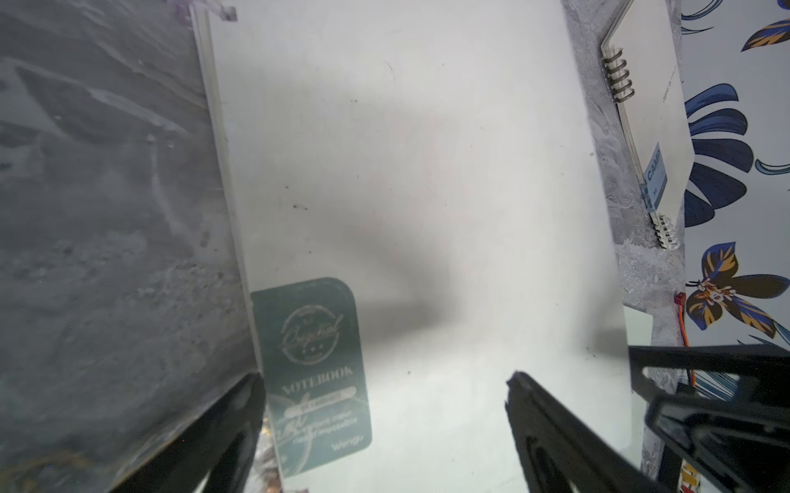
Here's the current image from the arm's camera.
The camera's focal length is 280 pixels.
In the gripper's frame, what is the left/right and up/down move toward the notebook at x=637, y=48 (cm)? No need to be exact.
right by 26cm, then up by 12cm

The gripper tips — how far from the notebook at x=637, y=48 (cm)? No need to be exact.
40cm

